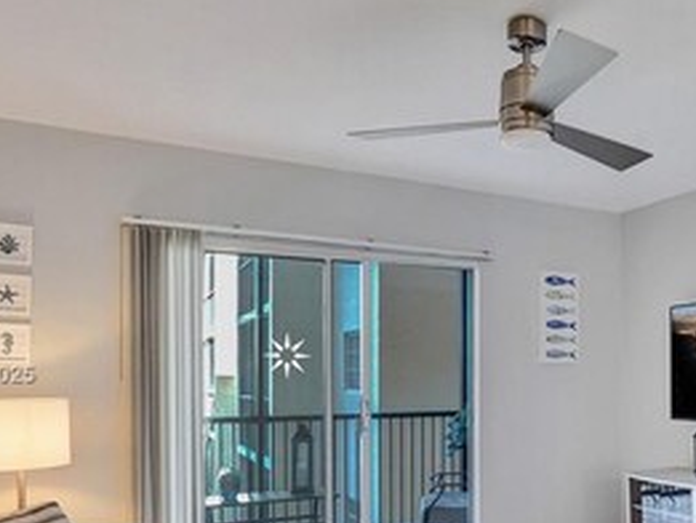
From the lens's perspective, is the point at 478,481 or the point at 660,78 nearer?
the point at 660,78

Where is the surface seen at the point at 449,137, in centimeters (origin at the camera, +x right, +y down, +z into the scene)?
(52, -59, 377)

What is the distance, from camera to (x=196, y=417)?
13.2 ft

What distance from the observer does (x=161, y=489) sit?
387 centimetres

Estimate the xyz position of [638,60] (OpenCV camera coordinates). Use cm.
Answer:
(108, -75, 274)

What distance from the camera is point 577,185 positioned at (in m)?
4.47

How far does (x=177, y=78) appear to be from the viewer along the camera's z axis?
335cm

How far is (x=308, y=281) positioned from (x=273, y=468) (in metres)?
1.08

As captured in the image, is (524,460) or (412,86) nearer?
(412,86)

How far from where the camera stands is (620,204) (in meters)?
4.84

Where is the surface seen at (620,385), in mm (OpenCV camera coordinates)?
(1888, 852, 4924)

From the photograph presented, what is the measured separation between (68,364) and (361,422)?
1.50m

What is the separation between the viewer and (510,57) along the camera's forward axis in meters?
2.81

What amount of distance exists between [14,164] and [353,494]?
2.34 meters

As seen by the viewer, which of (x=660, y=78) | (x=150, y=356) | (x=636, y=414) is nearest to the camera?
(x=660, y=78)

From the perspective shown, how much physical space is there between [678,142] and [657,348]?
5.19ft

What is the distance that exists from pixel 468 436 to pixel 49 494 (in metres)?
2.26

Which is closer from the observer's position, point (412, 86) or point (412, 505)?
point (412, 86)

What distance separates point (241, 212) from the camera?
170 inches

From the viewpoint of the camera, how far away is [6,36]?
3113mm

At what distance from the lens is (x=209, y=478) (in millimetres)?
4236

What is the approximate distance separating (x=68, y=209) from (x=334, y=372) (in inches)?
59.2

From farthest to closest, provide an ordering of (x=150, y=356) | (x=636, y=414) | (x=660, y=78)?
1. (x=636, y=414)
2. (x=150, y=356)
3. (x=660, y=78)
